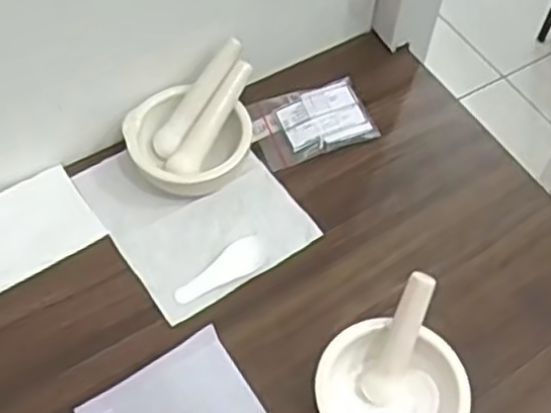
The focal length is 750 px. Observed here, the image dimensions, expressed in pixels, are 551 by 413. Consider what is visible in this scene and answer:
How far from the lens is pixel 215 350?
1.791 feet

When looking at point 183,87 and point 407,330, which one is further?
point 183,87

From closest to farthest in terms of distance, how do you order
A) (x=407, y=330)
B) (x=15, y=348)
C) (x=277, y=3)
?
(x=407, y=330)
(x=15, y=348)
(x=277, y=3)

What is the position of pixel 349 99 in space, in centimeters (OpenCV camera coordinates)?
(6.6, -9.5, 66.6)

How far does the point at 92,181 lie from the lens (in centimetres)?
63.0

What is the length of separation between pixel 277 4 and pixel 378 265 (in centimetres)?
23.0

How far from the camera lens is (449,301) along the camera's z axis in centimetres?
56.8

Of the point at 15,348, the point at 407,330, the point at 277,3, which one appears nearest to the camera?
the point at 407,330

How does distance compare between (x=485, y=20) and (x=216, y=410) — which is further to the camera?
(x=485, y=20)

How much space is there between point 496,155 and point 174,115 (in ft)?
0.917

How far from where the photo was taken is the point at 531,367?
549 mm

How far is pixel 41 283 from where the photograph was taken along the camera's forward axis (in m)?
0.582

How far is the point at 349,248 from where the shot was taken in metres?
0.594

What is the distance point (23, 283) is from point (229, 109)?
21.1cm

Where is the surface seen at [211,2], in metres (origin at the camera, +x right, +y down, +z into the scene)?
(-0.053, -0.168, 0.619)

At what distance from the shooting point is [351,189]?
2.079 feet

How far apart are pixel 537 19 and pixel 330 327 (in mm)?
1600

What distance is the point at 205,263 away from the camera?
585 mm

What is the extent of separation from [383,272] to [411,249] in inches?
1.57

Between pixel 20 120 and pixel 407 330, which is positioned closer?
pixel 407 330

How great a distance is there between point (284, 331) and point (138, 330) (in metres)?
0.109

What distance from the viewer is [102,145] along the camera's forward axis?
2.083 feet

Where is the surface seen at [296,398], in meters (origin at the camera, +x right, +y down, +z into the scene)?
(0.015, 0.135, 0.529)
